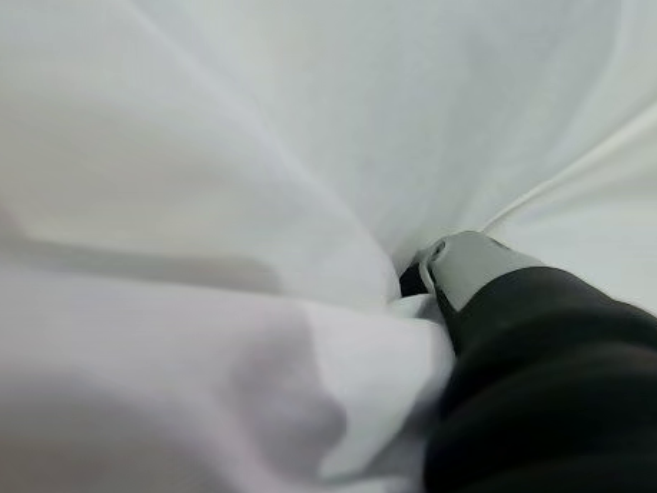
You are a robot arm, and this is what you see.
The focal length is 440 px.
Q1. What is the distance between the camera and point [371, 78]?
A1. about 12.0 cm

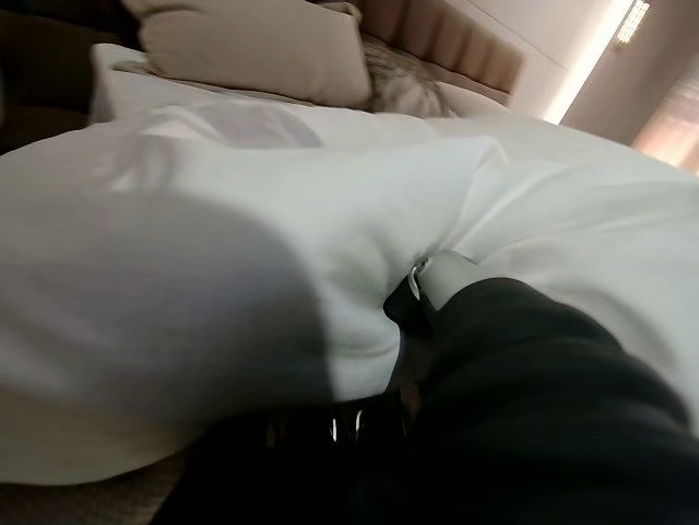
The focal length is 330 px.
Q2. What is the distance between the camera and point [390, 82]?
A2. about 96.8 cm

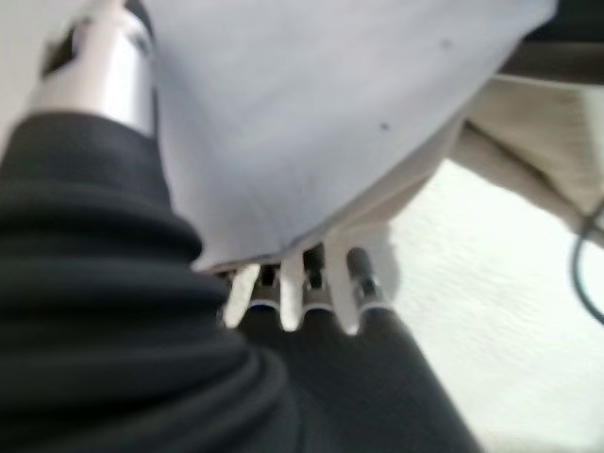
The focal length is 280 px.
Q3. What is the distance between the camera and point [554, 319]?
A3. about 29.5 cm

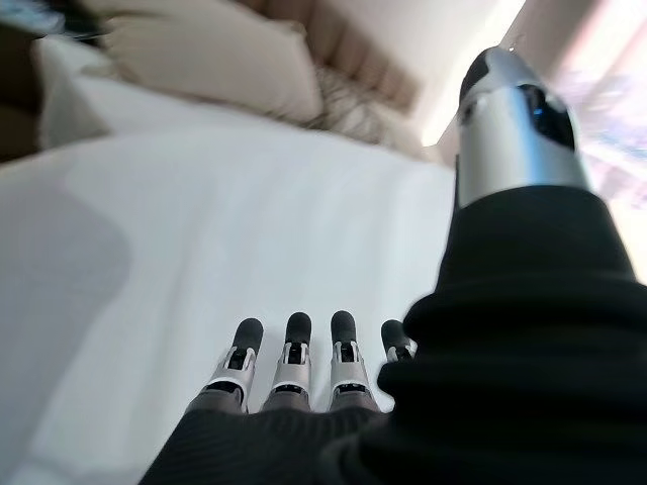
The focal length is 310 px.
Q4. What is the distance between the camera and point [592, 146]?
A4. about 208.7 cm

